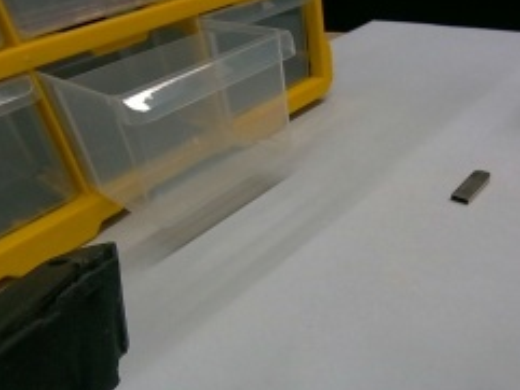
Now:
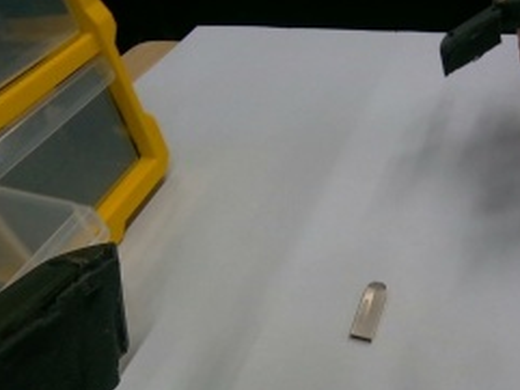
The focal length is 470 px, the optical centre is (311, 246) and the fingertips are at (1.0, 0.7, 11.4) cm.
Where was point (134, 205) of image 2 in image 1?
[299, 105]
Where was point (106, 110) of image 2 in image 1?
[297, 30]
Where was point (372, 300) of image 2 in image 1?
[475, 179]
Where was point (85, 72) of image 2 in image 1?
out of view
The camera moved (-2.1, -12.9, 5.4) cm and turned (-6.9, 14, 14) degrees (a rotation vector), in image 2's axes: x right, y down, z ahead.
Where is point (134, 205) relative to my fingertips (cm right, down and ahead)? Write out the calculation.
Same point in image 1: (299, 105)
Lens distortion: small
Corrected for the turn = (299, 105) rotated by (6.9, -14, -14) degrees = (134, 55)
Parallax in y = 55 − 205 = -150 px
Pixels from centre = 55 − 246 = -191 px
Depth = (focal length × move down − pixels from centre × move ahead) / parallax = (470 × (-12.9) − (-191) × 5.4) / (-150) = (-6063 − (-1031.4)) / (-150) = -5031.6 / (-150) = 33.5 cm
Right of the camera = (x − centre x) × depth / focal length = (134 − 311) × 33.5 / 470 = -12.6 cm
Down from the camera = (y − centre y) × depth / focal length = (205 − 246) × 33.5 / 470 = -2.9 cm
From the fingertips = (right, down, depth) − fingertips = (-12.6, -2.9, 33.5) − (1.0, 0.7, 11.4) = (-13.6, -3.6, 22.1) cm
Between the fingers? no
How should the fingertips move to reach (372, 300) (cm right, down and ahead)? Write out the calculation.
Same point in image 1: (475, 179)
Lens distortion: small
Corrected for the turn = (475, 179) rotated by (6.9, -14, -14) degrees = (331, 101)
Parallax in y = 101 − 300 = -199 px
Pixels from centre = 101 − 246 = -145 px
Depth = (focal length × move down − pixels from centre × move ahead) / parallax = (470 × (-12.9) − (-145) × 5.4) / (-199) = (-6063 − (-783)) / (-199) = -5280 / (-199) = 26.5 cm
Right of the camera = (x − centre x) × depth / focal length = (372 − 311) × 26.5 / 470 = 3.4 cm
Down from the camera = (y − centre y) × depth / focal length = (300 − 246) × 26.5 / 470 = 3.0 cm
From the fingertips = (right, down, depth) − fingertips = (3.4, 3.0, 26.5) − (1.0, 0.7, 11.4) = (2.4, 2.3, 15.1) cm
Between the fingers? no
